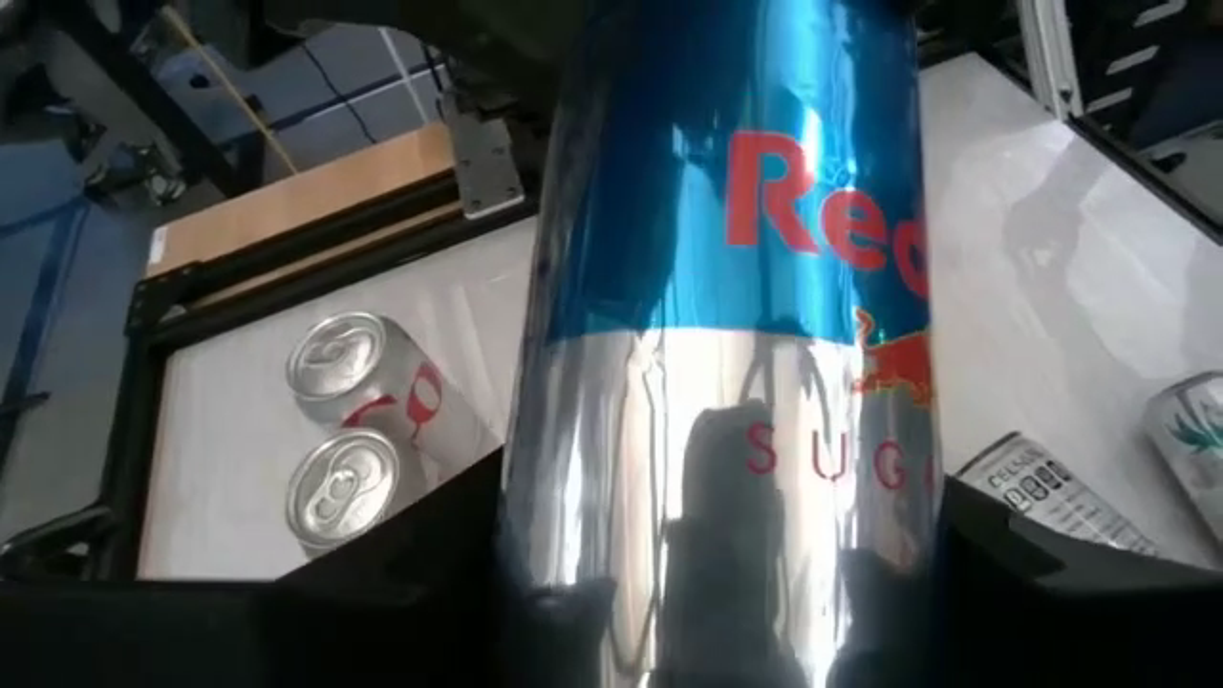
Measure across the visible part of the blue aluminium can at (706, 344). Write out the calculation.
Real span ≈ 4.7 cm
Opposite edges: (524, 344), (927, 344)
Span in the image = 927 - 524 = 403 px
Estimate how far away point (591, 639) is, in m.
0.06
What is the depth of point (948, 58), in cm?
51.7
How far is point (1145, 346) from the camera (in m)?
0.35
